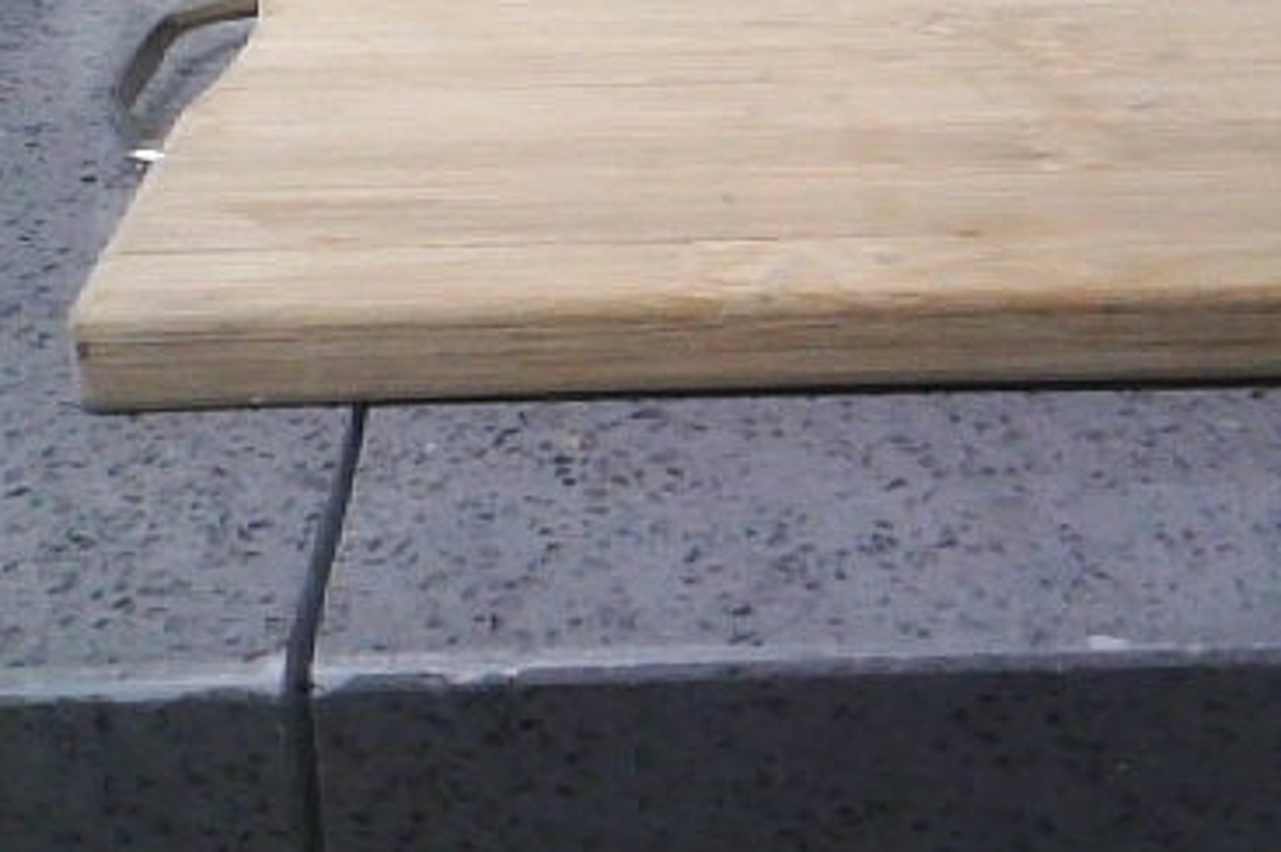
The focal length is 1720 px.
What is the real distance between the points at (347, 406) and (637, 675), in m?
0.071
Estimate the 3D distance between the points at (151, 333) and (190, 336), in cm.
0.5
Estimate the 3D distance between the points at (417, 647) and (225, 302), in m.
0.067
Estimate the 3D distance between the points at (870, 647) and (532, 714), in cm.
4.2
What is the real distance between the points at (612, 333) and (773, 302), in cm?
2.4
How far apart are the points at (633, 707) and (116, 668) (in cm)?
6.2
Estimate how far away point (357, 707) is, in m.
0.206
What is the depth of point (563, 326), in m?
0.254
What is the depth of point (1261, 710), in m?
0.214
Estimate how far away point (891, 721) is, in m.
0.212
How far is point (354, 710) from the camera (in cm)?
20.7
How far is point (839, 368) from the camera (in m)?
0.258
